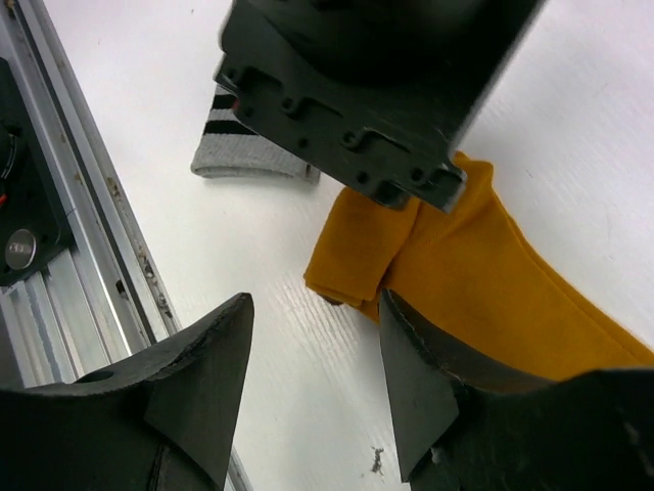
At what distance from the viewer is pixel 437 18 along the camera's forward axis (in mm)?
80

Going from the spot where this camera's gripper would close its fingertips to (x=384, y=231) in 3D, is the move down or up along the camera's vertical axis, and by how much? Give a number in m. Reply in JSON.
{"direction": "up", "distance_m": 0.027}

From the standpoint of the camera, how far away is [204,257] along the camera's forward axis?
255 mm

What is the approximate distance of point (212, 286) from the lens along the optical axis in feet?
0.820

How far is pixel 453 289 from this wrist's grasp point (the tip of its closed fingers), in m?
0.085

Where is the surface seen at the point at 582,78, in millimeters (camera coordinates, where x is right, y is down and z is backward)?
(129, -86, -202)

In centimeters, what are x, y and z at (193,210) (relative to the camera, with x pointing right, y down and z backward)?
(-8.9, -2.5, -26.4)

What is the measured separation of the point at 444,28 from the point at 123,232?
0.261 m

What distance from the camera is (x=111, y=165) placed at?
0.294 meters

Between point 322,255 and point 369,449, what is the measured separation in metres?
0.103

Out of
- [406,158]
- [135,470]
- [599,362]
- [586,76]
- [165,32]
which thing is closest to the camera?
[135,470]

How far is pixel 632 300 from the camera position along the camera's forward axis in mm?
180

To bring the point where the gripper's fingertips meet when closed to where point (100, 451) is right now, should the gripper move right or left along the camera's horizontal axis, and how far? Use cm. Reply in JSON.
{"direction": "left", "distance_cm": 2.7}

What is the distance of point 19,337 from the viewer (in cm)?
29.2

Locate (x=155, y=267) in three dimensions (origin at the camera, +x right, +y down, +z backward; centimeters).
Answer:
(-11.4, 1.3, -26.6)

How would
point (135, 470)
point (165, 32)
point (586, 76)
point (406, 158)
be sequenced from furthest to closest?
point (165, 32) → point (586, 76) → point (406, 158) → point (135, 470)

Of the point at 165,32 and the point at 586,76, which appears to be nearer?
the point at 586,76

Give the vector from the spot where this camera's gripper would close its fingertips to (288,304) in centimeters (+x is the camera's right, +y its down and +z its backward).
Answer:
(-1.8, 1.3, -8.3)

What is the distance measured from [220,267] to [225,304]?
0.406 ft

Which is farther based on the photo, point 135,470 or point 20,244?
point 20,244

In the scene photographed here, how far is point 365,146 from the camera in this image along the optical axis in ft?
0.352

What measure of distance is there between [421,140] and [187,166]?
0.690 feet

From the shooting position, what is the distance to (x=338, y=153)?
111mm

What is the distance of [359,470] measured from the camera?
8.07 inches

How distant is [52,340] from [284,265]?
183mm

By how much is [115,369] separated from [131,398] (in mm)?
23

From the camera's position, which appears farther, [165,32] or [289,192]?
[165,32]
